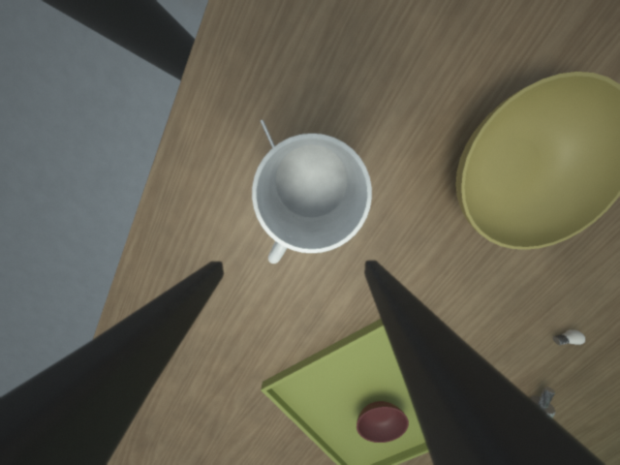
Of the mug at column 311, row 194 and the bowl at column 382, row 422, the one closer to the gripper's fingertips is the mug.
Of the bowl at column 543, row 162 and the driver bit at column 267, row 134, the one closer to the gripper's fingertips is the driver bit.
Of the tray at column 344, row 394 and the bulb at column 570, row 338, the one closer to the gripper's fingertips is the tray.
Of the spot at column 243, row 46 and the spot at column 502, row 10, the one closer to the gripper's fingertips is the spot at column 243, row 46.
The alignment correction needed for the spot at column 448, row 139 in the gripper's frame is 16 cm right and 7 cm up.
